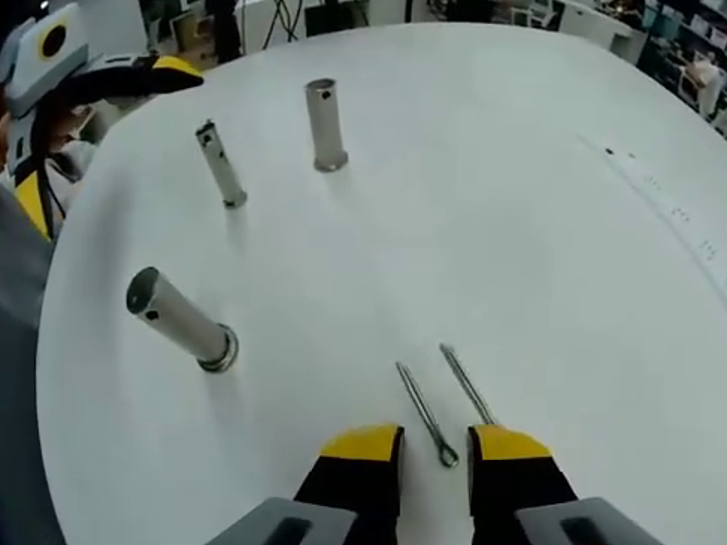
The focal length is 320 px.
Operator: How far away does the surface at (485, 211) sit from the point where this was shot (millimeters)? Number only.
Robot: 186
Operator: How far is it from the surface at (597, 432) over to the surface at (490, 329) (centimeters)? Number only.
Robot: 7.9
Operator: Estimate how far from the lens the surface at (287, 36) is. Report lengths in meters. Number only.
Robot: 1.398
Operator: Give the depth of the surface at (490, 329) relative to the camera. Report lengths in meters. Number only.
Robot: 0.144
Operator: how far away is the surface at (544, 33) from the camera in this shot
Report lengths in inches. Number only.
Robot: 19.9
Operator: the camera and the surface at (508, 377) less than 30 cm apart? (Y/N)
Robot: Y
